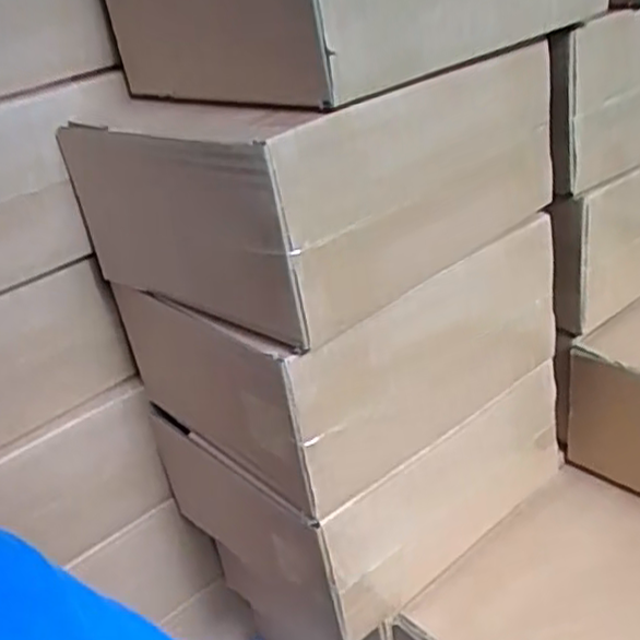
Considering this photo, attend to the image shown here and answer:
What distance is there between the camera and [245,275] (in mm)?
453

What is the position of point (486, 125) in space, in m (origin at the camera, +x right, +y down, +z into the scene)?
(0.107, -0.125, 0.492)

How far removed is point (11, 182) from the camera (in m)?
0.54

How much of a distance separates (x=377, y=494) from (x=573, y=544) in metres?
0.20

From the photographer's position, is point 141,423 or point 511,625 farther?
point 141,423

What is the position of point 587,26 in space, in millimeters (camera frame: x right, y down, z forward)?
(187, -206, 539)

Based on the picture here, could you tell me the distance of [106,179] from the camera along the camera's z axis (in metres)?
0.55

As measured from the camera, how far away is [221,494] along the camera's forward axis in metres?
0.61

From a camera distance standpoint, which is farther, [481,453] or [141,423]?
[141,423]

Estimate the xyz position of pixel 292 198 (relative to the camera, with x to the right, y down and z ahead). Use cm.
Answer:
(-1.4, -6.3, 39.9)

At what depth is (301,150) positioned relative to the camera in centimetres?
39.7

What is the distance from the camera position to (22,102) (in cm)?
53.1

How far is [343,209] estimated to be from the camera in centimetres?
42.1

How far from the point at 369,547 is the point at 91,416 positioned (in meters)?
0.26

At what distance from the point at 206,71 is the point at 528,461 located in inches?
15.90

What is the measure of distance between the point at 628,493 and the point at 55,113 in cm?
55.5

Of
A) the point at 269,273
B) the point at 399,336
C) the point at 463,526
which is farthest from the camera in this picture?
the point at 463,526

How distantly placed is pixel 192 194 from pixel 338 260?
107 millimetres

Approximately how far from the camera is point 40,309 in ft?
1.92

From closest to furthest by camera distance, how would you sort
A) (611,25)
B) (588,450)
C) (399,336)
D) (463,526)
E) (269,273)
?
(269,273)
(399,336)
(611,25)
(463,526)
(588,450)

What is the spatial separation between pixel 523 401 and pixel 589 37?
0.27 m

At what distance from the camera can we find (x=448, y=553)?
611 millimetres

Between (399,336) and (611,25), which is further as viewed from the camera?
(611,25)
